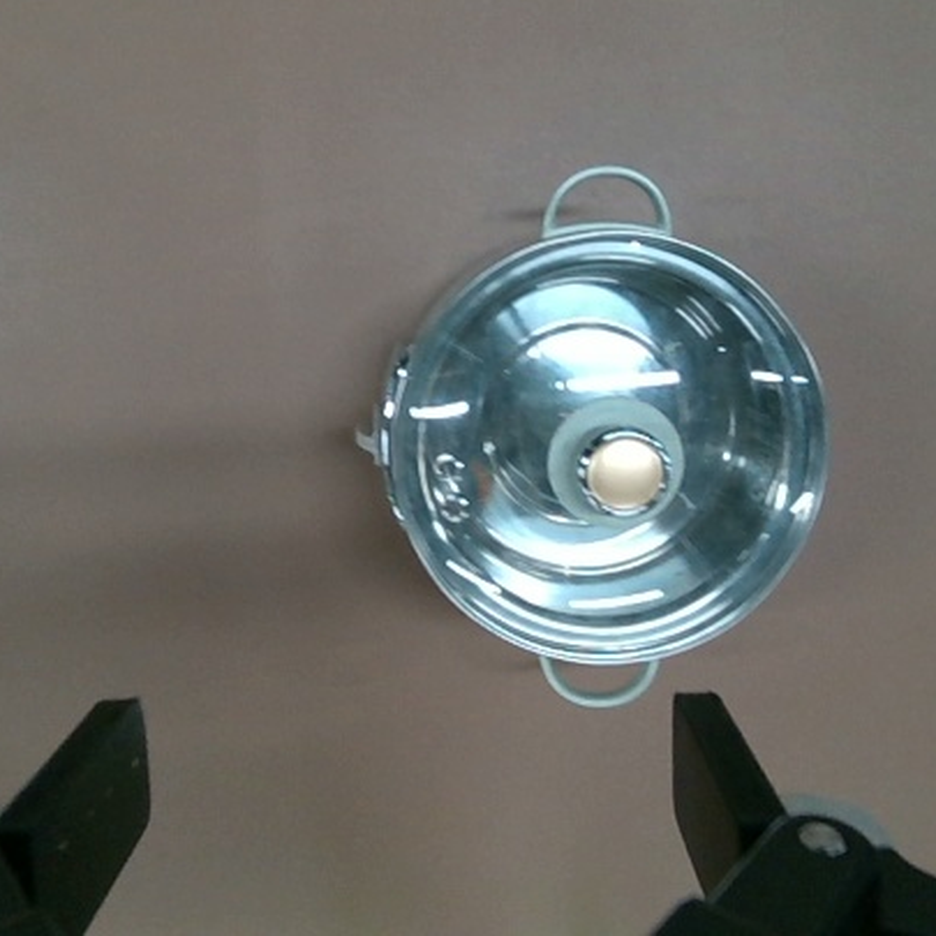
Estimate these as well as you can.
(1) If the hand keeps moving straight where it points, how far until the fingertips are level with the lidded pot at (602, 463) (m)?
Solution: 0.28 metres
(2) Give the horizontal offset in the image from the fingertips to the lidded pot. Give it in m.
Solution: 0.08 metres to the right
